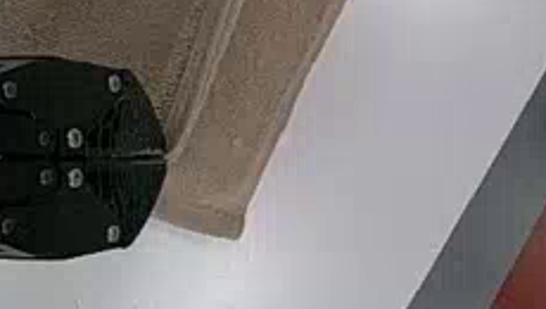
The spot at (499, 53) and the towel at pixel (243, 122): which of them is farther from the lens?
The spot at (499, 53).

